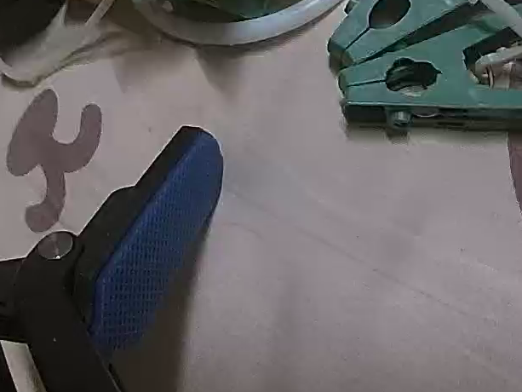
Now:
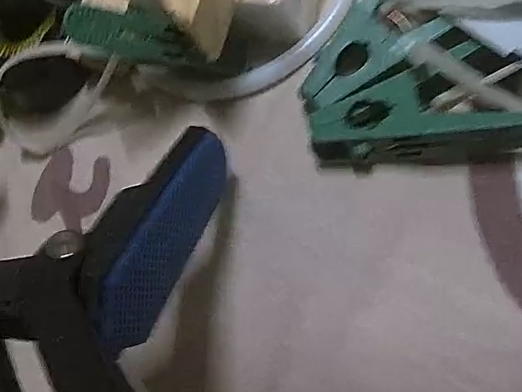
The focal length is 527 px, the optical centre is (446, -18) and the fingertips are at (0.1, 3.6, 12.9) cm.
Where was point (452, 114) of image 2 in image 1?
[501, 80]
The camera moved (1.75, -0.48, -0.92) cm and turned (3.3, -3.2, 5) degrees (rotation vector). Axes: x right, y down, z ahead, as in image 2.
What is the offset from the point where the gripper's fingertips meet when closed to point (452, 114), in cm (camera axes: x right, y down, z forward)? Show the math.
Same point in image 1: (501, 80)
Lens distortion: small
With the camera's turn undone = (501, 80) rotated by (-3.3, 3.2, -5) degrees = (542, 106)
Shift in x = 542 − 452 = 90 px
Pixels from centre = 542 − 446 = 96 px
Depth = (focal length × move right − pixels from centre × move ahead) / shift = (527 × 1.75 − 96 × (-0.92)) / 90 = (922.25 − (-88.32)) / 90 = 1010.57 / 90 = 11.2 cm
Right of the camera = (x − centre x) × depth / focal length = (452 − 446) × 11.2 / 527 = 0.1 cm
Down from the camera = (y − centre y) × depth / focal length = (114 − (-18)) × 11.2 / 527 = 2.8 cm
Offset = (right, down, depth) − fingertips = (0.1, 2.8, 11.2) − (0.1, 3.6, 12.9) = (0.0, -0.8, -1.7) cm
Between the fingers? maybe
